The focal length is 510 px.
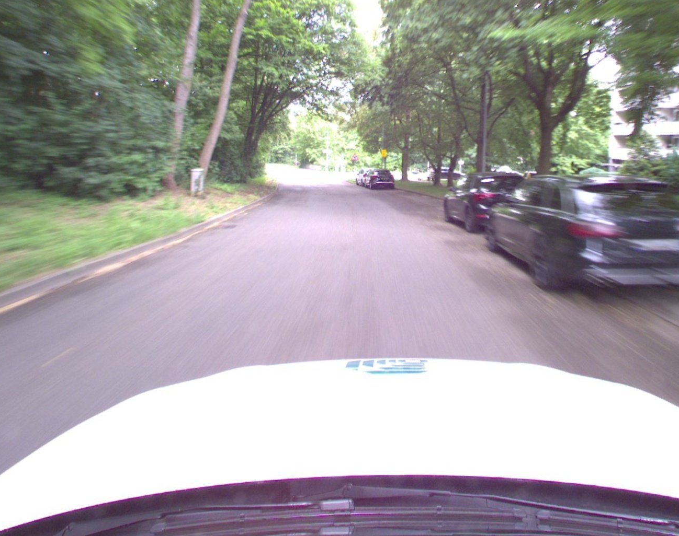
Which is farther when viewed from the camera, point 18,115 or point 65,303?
point 18,115

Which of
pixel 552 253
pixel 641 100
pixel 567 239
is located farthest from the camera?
pixel 641 100

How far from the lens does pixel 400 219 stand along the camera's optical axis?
15.5 m

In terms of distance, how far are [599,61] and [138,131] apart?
1522 cm

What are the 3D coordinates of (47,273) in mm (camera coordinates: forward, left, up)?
(7384, 3910, -10)

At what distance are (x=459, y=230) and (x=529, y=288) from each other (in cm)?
598

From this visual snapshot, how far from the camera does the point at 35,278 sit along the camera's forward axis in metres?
7.09

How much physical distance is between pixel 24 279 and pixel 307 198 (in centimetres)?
2017

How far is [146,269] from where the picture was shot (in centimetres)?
838

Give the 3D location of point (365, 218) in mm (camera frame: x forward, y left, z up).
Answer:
(15950, -876, 1558)

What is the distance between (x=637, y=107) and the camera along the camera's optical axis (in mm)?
25236

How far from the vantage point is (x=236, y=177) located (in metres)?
28.3

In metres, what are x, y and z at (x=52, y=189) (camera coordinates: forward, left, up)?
(13.82, 7.45, 2.10)

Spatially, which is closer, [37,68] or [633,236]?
[633,236]

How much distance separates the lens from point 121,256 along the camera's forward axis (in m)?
9.08

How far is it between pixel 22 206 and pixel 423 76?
2229 cm

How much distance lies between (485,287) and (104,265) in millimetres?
5892

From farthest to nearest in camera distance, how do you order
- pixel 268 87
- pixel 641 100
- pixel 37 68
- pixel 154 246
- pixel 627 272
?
pixel 268 87
pixel 641 100
pixel 37 68
pixel 154 246
pixel 627 272

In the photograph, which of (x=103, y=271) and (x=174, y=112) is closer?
(x=103, y=271)

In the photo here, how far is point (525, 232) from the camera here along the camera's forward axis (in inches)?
277

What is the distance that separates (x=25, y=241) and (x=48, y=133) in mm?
8661

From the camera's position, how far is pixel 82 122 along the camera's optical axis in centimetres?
1460

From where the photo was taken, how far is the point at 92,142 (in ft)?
44.9
